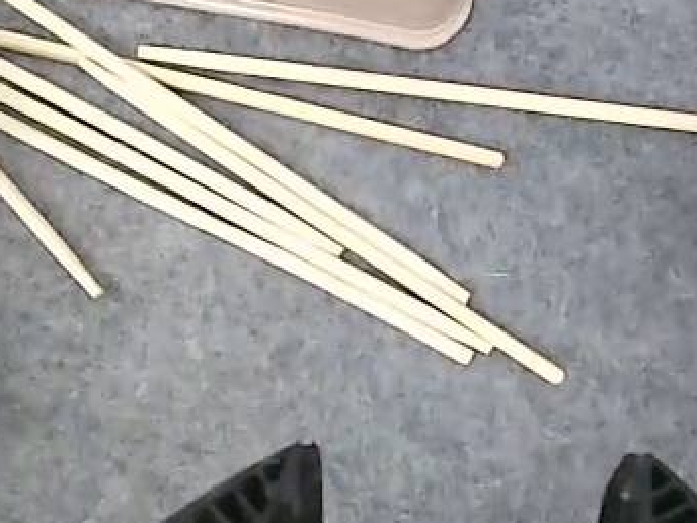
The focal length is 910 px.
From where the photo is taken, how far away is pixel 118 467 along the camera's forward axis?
299 millimetres

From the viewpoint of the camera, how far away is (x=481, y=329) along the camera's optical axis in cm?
29.9

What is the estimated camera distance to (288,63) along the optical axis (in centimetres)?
31.7

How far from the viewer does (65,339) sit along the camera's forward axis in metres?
0.306

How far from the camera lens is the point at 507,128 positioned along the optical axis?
31.4cm

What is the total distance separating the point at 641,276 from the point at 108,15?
202 millimetres

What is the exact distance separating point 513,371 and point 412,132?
0.288ft

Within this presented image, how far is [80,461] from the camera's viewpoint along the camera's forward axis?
0.299 metres

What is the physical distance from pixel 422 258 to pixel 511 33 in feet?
0.279

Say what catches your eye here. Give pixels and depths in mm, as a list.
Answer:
- loose chopsticks (234,189): 310 mm

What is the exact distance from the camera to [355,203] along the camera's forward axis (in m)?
0.311

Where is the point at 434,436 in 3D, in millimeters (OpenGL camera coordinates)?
(28, -58, -297)

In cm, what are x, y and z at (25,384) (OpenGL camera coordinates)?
(-10.6, -4.0, -30.4)

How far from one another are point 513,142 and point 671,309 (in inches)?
3.05

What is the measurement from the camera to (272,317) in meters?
0.305
